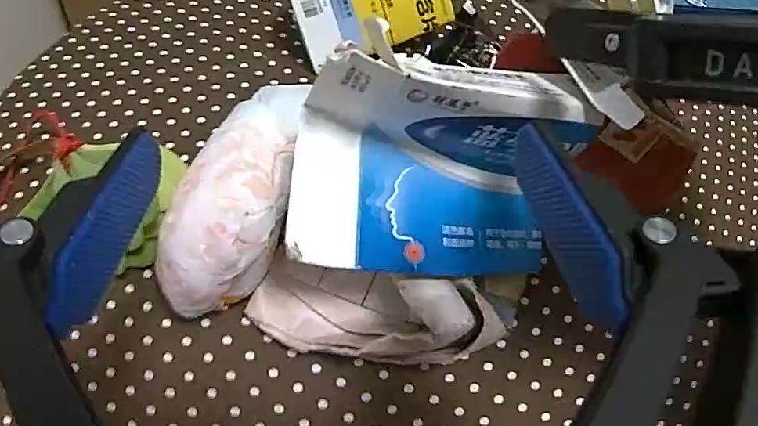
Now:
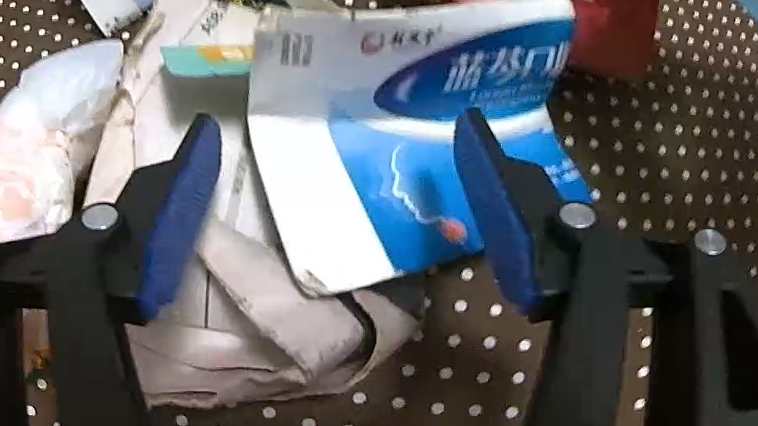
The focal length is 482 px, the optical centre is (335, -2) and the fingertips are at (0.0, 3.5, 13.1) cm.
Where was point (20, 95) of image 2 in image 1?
[261, 107]
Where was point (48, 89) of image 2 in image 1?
[286, 107]
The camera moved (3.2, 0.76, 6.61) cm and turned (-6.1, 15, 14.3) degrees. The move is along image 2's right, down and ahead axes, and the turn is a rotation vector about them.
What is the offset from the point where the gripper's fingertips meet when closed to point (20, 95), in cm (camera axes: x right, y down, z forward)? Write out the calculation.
Same point in image 1: (261, 107)
Lens distortion: too large to triangulate
Depth by eye ≈ 13.8 cm
Right of the camera ≈ -10.9 cm
Down from the camera ≈ 3.4 cm
From the fingertips = (right, down, depth) - fingertips = (-10.9, 3.4, 13.8) - (0.0, 3.5, 13.1) = (-10.9, -0.1, 0.7) cm
Would closing now pinch that exact spot? no
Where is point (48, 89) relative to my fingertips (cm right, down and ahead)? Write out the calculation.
Same point in image 1: (286, 107)
Lens distortion: too large to triangulate
Depth by eye ≈ 14.1 cm
Right of the camera ≈ -9.8 cm
Down from the camera ≈ 3.1 cm
From the fingertips = (right, down, depth) - fingertips = (-9.8, 3.1, 14.1) - (0.0, 3.5, 13.1) = (-9.8, -0.4, 1.0) cm
Would closing now pinch that exact spot? no
